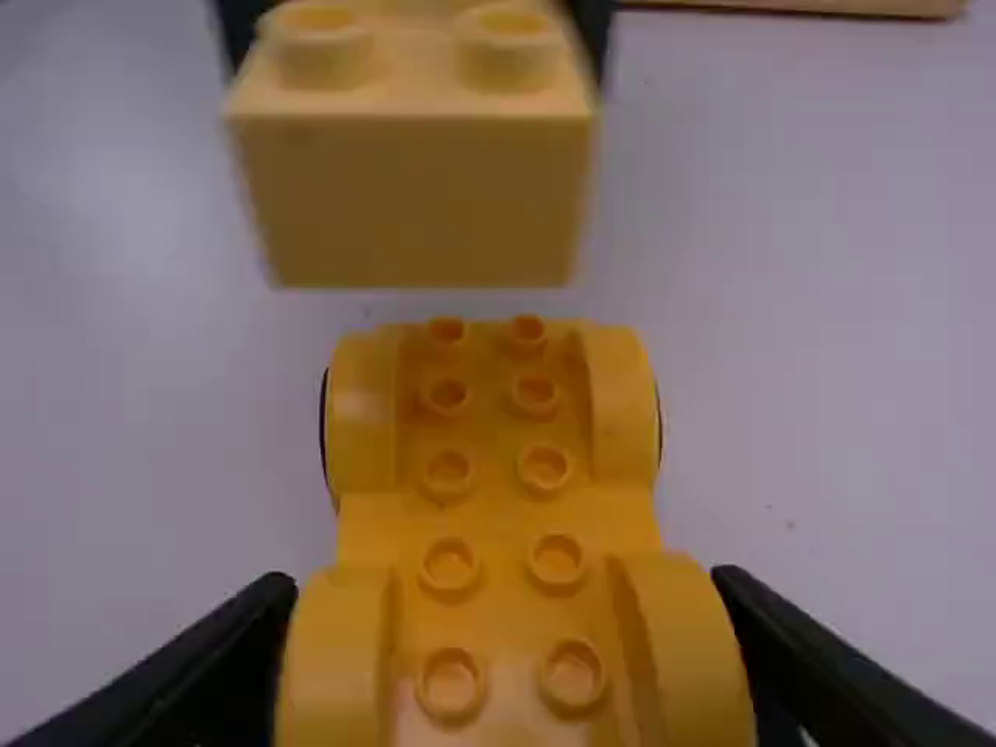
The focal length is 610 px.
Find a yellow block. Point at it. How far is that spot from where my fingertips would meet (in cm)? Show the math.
Where the fingertips would meet: pixel (504, 604), depth ≈ 9.5 cm
Yellow block: pixel (413, 133), depth ≈ 5.4 cm
Forward = object depth − fingertip depth = 5.4 − 9.5 = -4.1 cm
Right of the fingertips ≈ -0.8 cm
Down from the fingertips ≈ -5.7 cm
Distance = √(forward² + right² + down²) = √((-4.1)² + (-0.8)² + (-5.7)²) = 7.1 cm
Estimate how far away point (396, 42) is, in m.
0.060
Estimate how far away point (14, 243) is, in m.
0.178
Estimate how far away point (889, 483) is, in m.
0.129
